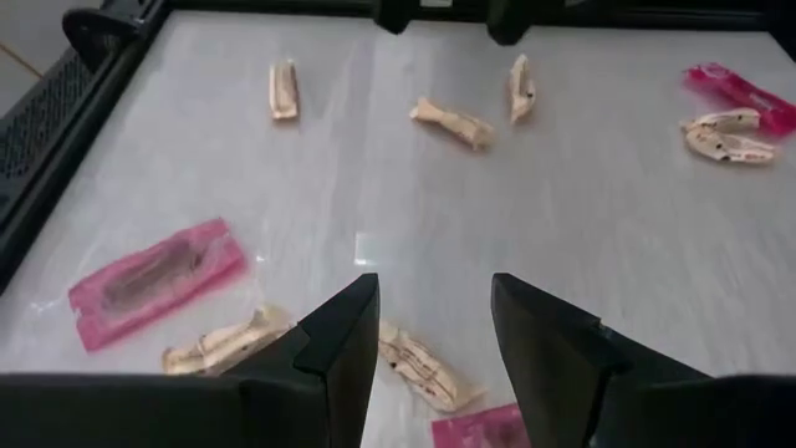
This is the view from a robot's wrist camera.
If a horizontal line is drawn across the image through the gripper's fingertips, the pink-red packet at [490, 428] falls below it.
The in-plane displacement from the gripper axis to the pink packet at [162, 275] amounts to 18.0 cm left and 7.3 cm down.
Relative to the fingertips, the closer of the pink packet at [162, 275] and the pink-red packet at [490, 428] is the pink-red packet.
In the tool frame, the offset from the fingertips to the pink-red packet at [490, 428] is 4.3 cm right, 13.8 cm down and 8.7 cm forward.
